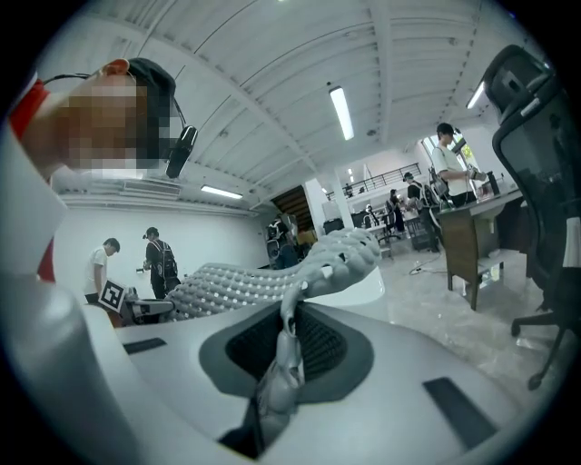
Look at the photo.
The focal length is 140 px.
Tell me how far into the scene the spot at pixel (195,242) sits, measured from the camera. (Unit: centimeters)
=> 359.7 centimeters
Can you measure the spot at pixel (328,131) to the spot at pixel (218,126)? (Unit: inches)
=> 113.2 inches
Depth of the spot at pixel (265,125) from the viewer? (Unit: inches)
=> 108.8 inches
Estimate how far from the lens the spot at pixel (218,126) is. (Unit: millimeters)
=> 2224 millimeters
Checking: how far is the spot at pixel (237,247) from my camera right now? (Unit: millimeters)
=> 4917 millimeters
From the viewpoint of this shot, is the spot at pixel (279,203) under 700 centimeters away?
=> Yes
